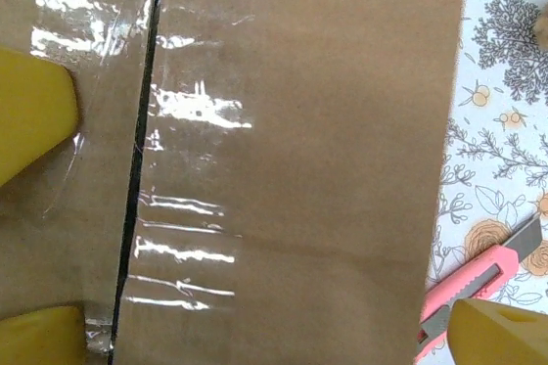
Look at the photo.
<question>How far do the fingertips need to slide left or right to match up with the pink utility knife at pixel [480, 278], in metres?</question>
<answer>right 0.150 m</answer>
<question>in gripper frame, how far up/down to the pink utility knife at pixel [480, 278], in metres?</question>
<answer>down 0.102 m</answer>
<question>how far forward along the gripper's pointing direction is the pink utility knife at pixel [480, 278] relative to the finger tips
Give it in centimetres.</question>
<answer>13.5 cm</answer>
